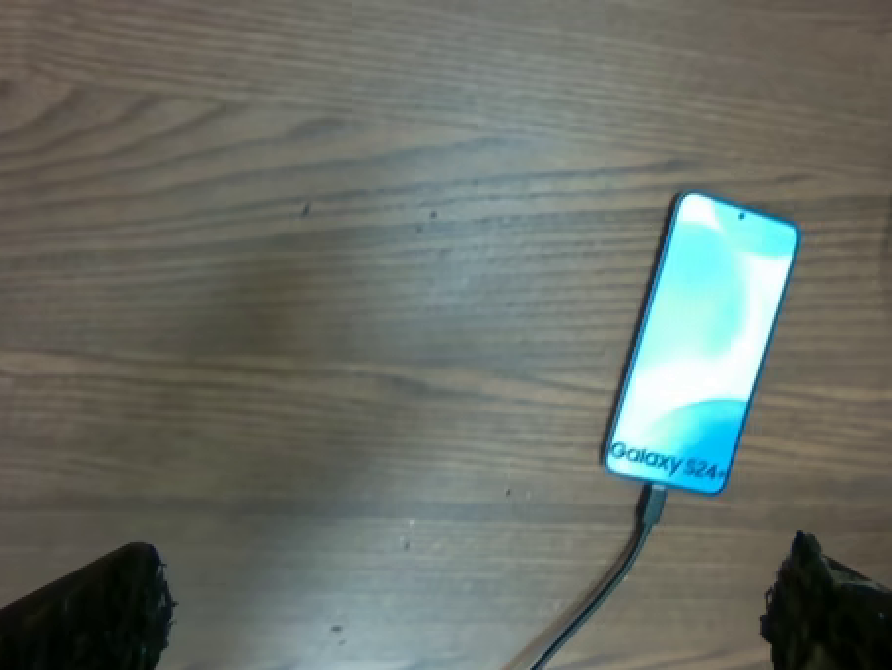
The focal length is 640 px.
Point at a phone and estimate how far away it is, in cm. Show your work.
Position in the image: (729, 247)
Opposite edges: (659, 484), (742, 206)
Apparent size = sqrt((742 - 659)^2 + (484 - 206)^2) = 290 px
Real size: about 15.7 cm
Depth = focal length * real size / apparent size = 640 * 15.7 / 290 = 34.6 cm
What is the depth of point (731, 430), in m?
0.357
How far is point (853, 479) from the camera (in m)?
0.386
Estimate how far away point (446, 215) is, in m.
0.324
